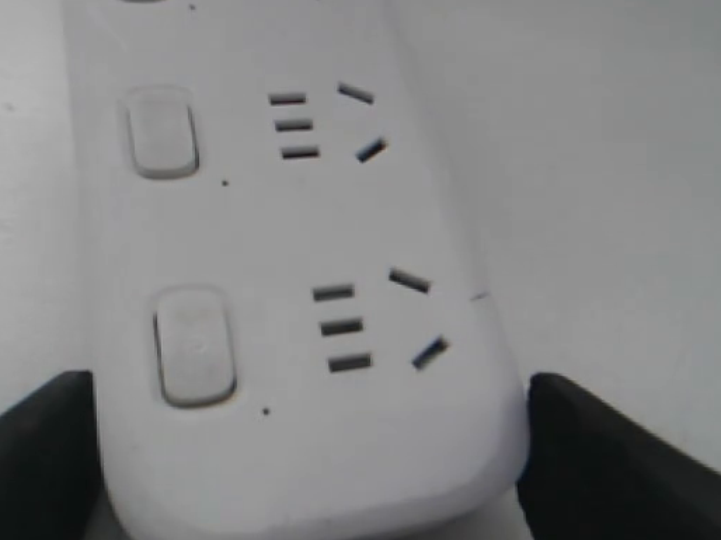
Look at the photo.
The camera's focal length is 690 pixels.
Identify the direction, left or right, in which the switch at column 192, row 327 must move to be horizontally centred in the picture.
right
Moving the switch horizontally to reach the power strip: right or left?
right
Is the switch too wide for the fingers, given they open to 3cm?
no
